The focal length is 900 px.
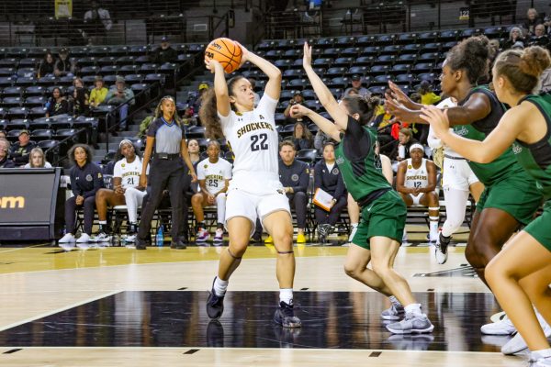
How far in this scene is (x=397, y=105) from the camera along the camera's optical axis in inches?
182

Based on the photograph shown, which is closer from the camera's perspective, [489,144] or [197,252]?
[489,144]

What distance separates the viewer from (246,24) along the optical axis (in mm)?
23938

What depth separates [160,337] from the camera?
5488 mm

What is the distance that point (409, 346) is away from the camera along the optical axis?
5.11m

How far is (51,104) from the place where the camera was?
65.3 ft

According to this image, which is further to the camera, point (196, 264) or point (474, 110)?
point (196, 264)

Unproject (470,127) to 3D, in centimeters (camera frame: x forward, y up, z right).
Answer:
(522, 32, 113)

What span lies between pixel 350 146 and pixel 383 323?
3.86 ft

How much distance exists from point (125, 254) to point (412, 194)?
3.96 metres

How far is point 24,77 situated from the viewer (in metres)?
22.4

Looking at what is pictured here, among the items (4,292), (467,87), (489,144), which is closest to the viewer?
(489,144)

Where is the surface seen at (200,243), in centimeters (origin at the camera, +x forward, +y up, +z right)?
(1277, -85, -106)

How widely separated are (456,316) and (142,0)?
69.7 ft

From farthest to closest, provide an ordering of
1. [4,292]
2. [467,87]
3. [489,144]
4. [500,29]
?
[500,29] > [4,292] > [467,87] > [489,144]

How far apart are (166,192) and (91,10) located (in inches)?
544

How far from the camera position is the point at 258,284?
8.01 m

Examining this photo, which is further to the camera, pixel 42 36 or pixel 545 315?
pixel 42 36

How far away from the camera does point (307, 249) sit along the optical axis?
11820mm

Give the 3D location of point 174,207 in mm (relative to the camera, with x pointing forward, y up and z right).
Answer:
(11703, -316, -1306)

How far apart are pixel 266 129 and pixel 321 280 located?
257 centimetres

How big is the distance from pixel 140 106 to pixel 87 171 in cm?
774

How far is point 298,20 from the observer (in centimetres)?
2348
